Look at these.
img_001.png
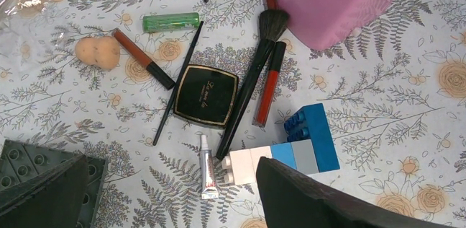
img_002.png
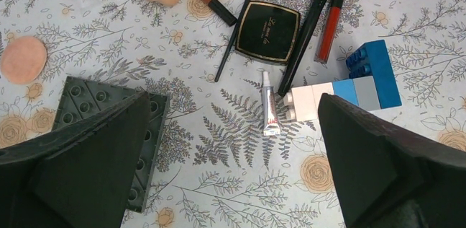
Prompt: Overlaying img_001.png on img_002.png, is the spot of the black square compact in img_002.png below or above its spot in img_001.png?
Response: above

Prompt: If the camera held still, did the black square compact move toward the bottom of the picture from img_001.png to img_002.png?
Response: no

